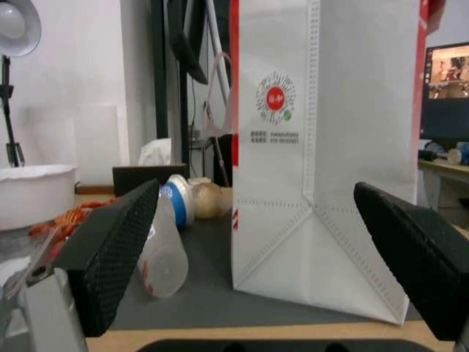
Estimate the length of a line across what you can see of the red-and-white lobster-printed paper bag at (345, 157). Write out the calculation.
True size ≈ 18.9 cm
Edge pixels: (233, 150), (415, 162)
Size in pixels = √((415 − 233)² + (162 − 150)²) = 182 px
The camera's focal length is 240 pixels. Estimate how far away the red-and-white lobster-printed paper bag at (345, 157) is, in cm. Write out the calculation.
Depth = focal length × true size / size in pixels = 240 × 18.9 / 182 = 24.9 cm
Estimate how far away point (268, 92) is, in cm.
27.2
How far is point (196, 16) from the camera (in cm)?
100.3
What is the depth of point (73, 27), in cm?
79.6
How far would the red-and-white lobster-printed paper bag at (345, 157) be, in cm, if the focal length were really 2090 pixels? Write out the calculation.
Depth = focal length × true size / size in pixels = 2090 × 18.9 / 182 = 217.0 cm
